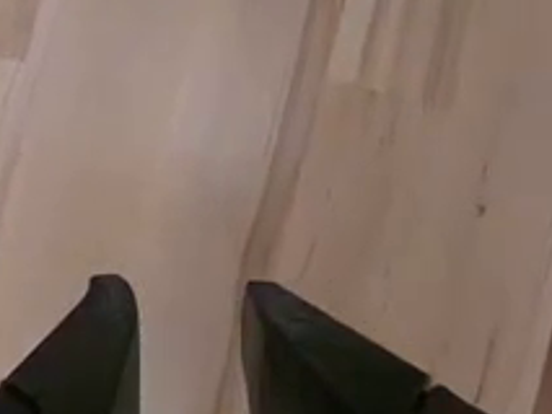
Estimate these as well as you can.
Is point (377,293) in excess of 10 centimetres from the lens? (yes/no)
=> yes
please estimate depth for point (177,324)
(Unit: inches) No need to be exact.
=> 10 inches
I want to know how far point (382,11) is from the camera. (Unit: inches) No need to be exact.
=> 11 inches
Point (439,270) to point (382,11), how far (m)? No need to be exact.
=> 0.08 metres
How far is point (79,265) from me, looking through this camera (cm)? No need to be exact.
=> 26 centimetres
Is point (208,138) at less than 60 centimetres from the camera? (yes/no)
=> yes
